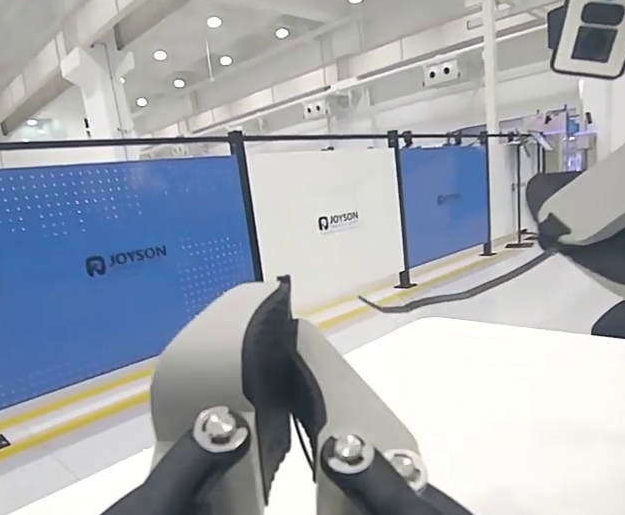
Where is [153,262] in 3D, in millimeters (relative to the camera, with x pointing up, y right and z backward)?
(-21, -789, -2353)

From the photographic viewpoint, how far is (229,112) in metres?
6.09

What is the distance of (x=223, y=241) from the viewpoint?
2.65 m

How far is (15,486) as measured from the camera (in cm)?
151.9

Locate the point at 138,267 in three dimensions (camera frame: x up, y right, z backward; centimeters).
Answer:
(-4.4, -84.7, -229.9)

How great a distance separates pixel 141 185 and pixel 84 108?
13.714 ft

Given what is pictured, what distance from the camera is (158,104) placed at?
6267 millimetres

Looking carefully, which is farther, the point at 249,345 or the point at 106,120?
the point at 106,120

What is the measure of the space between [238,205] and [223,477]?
270.4 centimetres

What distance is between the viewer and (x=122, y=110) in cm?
578.1

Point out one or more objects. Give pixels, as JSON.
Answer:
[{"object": "black zip tie", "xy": [433, 300]}]

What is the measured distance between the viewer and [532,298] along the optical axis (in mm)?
3089

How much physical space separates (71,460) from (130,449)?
0.761 feet

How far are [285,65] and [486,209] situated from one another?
303.4cm

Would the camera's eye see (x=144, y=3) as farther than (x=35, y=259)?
Yes

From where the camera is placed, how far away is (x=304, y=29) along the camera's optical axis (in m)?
5.86

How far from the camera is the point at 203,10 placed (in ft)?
18.43

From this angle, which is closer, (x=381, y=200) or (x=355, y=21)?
(x=381, y=200)
